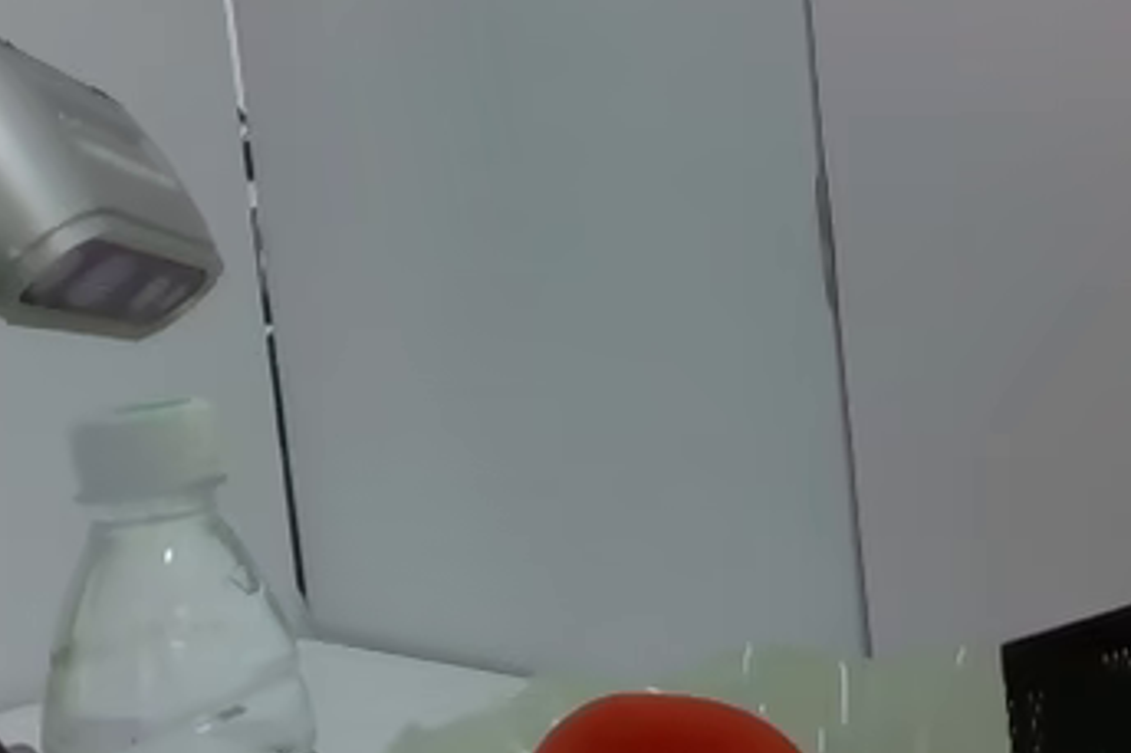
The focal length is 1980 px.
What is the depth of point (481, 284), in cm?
89.0
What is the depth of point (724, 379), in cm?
78.0
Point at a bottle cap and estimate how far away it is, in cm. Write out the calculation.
Pixel: (156, 448)
Opposite edges: (78, 464), (217, 441)
Size in the image = √((217 − 78)² + (464 − 441)²) = 141 px
Real size ≈ 3.0 cm
Depth = focal length × real size ÷ size in the image = 1980 × 3.0 ÷ 141 = 42.1 cm
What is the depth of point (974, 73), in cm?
66.6
